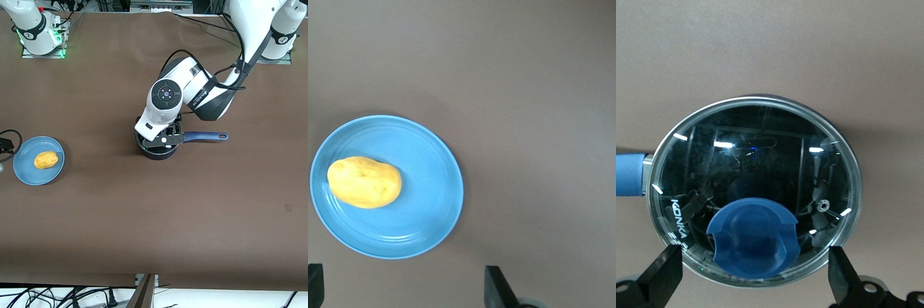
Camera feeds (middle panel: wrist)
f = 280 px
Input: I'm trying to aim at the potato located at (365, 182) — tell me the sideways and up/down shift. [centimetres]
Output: 6 left, 3 up
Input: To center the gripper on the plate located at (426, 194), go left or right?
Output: right
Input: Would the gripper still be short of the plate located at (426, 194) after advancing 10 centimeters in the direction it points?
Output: Yes.
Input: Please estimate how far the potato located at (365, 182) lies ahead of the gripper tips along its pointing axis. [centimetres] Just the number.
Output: 16
